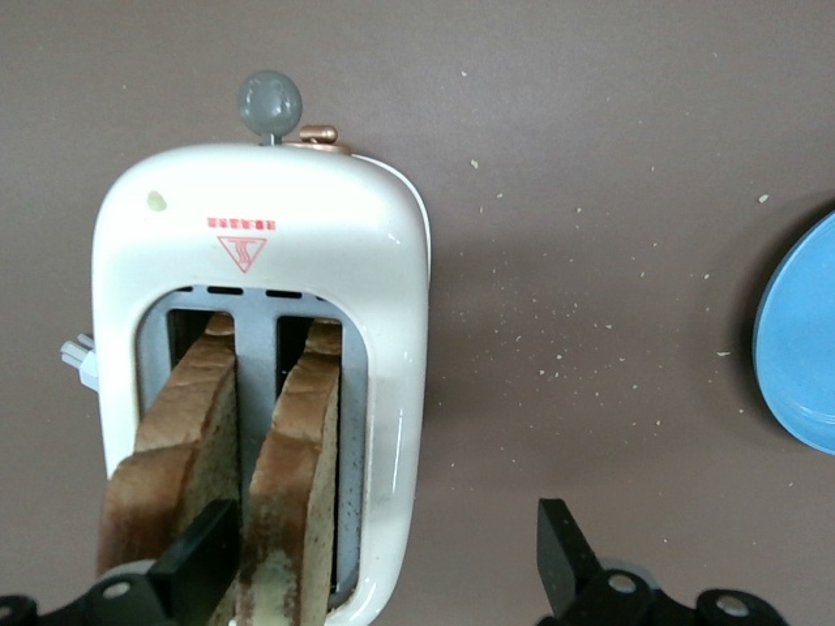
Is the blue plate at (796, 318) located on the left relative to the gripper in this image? no
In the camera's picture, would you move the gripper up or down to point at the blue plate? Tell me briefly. Direction: up.
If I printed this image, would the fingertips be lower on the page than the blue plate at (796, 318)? Yes.
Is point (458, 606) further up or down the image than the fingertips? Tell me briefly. Point (458, 606) is further down in the image.
